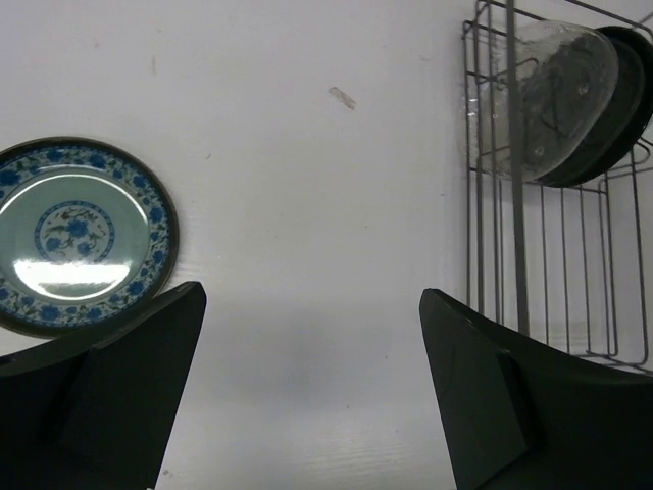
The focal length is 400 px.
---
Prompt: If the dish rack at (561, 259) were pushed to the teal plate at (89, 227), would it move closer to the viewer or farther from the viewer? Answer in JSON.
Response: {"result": "closer"}

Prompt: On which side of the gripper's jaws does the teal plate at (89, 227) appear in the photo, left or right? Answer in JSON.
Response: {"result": "left"}

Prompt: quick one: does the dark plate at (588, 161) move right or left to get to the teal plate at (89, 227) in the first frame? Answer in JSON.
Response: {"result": "left"}

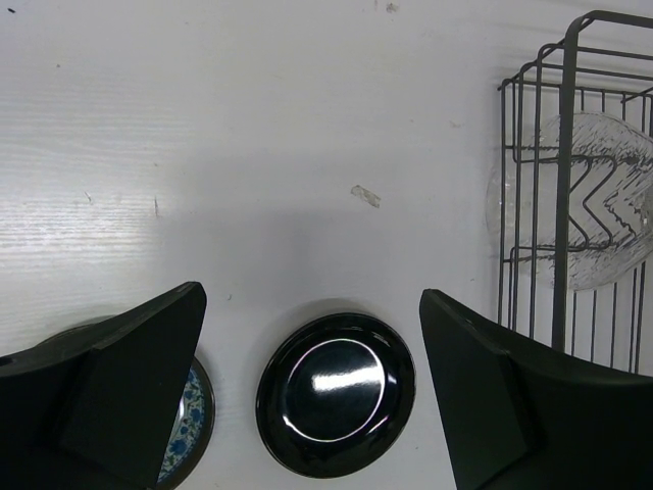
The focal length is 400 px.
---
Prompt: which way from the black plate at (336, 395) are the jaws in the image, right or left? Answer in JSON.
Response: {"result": "left"}

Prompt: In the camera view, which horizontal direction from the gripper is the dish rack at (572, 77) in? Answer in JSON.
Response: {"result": "right"}

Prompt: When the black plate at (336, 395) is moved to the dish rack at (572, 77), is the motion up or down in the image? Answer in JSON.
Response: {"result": "up"}

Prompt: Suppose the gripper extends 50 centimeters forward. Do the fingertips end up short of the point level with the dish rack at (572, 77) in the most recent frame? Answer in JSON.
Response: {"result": false}

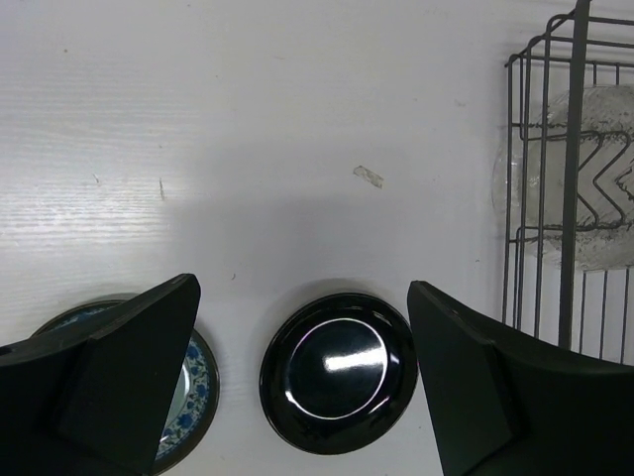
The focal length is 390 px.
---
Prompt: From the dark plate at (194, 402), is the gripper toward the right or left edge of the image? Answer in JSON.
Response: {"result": "right"}

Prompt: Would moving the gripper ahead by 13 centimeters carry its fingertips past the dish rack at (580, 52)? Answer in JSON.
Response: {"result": false}

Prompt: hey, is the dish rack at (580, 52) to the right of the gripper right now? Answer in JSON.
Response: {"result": true}

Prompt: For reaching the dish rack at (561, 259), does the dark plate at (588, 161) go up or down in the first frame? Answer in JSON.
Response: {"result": "down"}

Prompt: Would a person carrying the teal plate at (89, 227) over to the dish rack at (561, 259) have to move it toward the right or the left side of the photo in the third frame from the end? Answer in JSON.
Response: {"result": "right"}

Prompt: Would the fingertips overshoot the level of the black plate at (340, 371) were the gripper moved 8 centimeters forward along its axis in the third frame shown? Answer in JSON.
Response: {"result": true}

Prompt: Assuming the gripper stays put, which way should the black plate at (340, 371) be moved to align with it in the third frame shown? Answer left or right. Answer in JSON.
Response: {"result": "left"}

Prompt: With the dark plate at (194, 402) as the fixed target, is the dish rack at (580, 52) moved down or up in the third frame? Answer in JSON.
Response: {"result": "down"}

